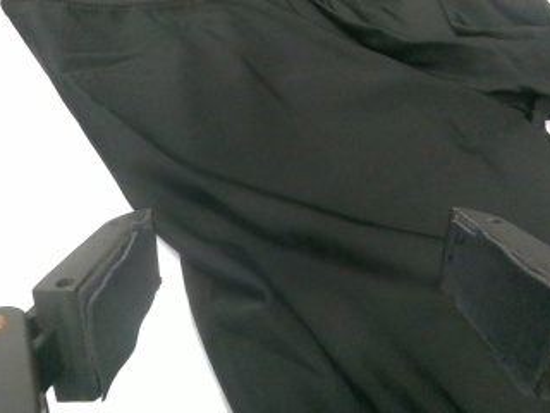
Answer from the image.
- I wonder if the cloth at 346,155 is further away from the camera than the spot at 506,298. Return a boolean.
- True
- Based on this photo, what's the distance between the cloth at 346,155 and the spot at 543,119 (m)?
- 0.125 metres.
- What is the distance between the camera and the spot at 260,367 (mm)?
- 125 millimetres.
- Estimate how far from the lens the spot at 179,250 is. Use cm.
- 13.8 centimetres.
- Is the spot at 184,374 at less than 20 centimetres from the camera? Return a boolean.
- True
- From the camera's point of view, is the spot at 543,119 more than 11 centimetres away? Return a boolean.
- True
